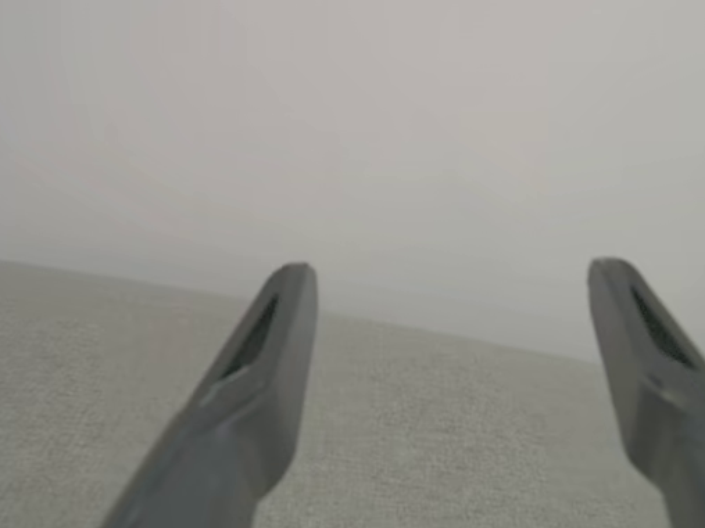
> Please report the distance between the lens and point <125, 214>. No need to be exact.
It's 0.58 m away.
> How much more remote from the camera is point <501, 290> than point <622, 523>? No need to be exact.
Looks like 0.28 m.
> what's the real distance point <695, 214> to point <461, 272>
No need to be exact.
approx 0.22 m
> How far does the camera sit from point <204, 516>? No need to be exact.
The camera is 0.08 m from point <204, 516>.
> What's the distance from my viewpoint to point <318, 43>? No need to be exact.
It's roughly 0.51 m from the lens.
